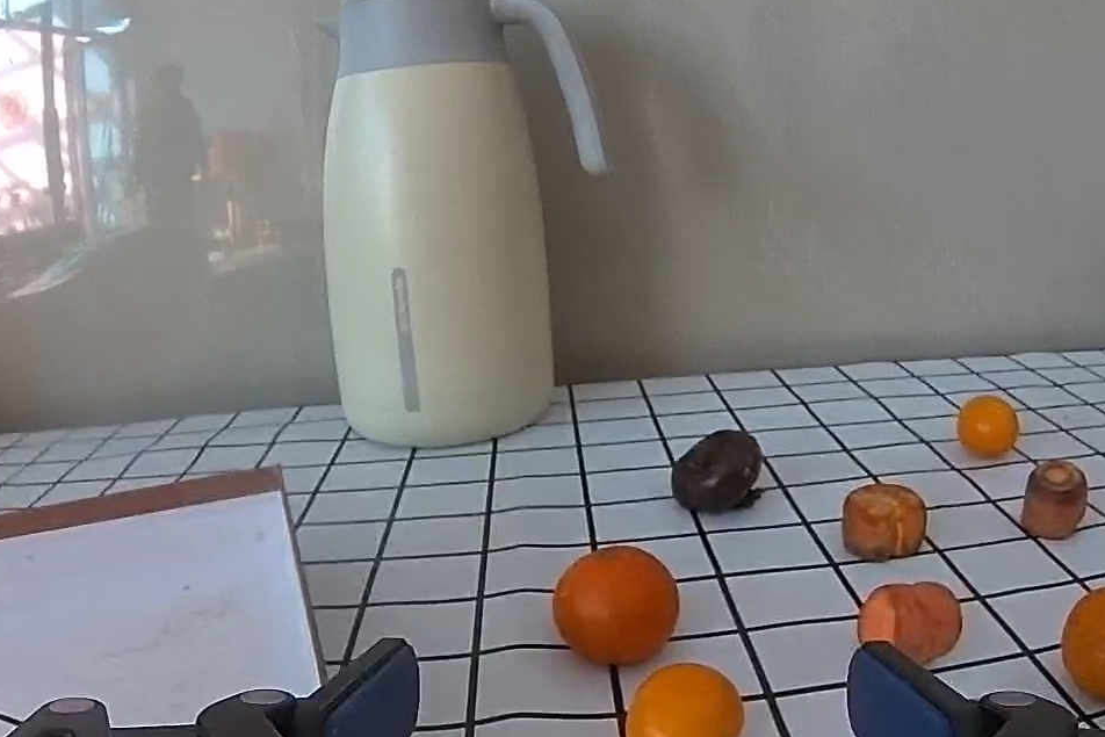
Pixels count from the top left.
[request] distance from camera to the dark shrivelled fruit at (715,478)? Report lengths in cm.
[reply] 38.4 cm
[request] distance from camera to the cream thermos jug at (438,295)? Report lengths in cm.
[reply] 45.6 cm
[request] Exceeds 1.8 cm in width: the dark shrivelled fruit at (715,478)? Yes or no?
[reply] Yes
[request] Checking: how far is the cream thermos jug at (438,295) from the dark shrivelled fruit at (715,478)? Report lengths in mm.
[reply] 185 mm
